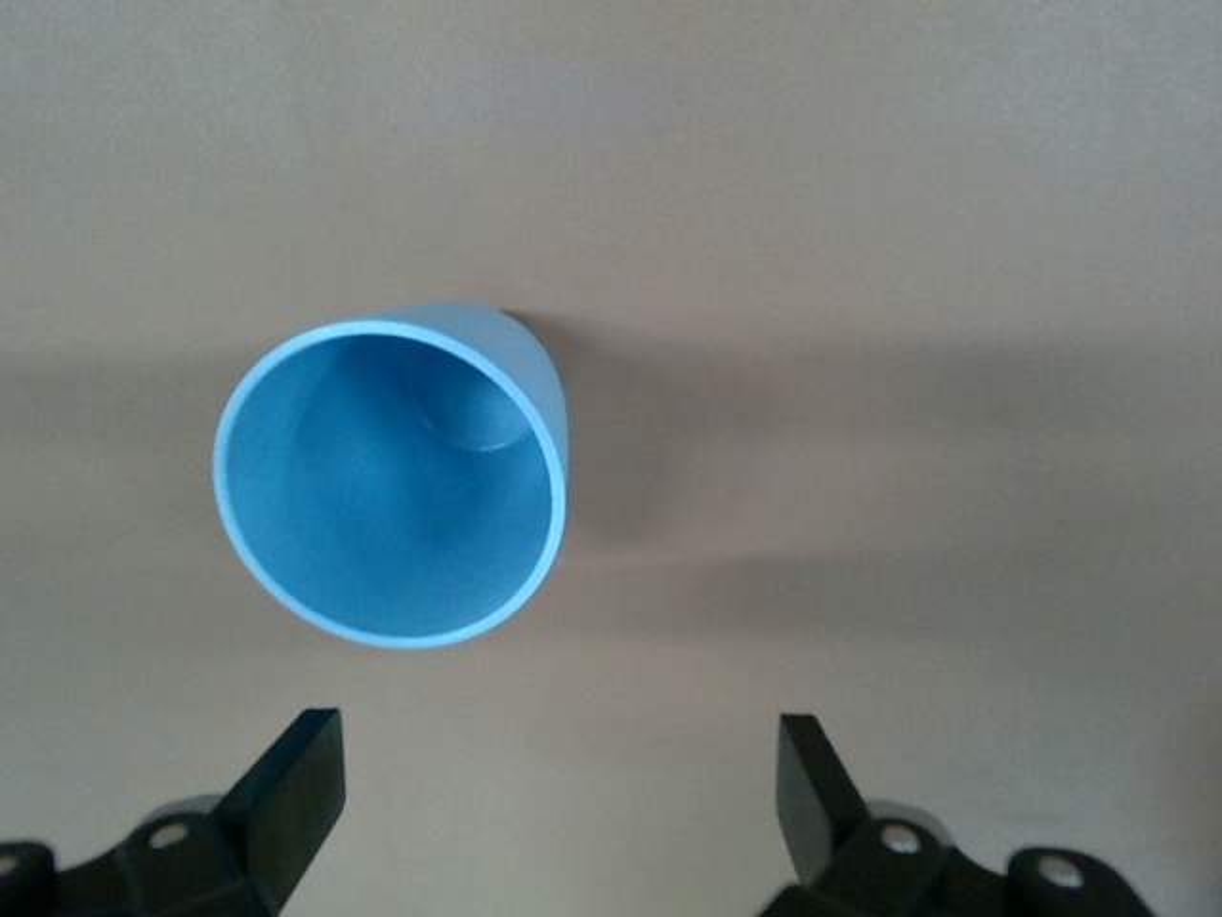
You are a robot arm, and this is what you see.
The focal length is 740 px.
1. Quick check: width of the cup in mm? Digits only.
77
